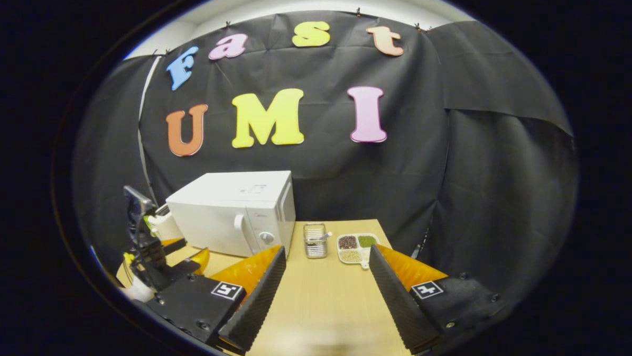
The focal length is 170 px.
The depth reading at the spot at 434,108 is 645 millimetres.
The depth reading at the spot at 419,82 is 612 millimetres.
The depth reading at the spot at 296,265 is 479 millimetres.
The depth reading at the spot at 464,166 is 575 millimetres.
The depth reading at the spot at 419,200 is 802 millimetres.
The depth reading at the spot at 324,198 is 813 millimetres.
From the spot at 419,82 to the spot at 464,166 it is 531 millimetres.
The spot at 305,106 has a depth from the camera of 701 millimetres.
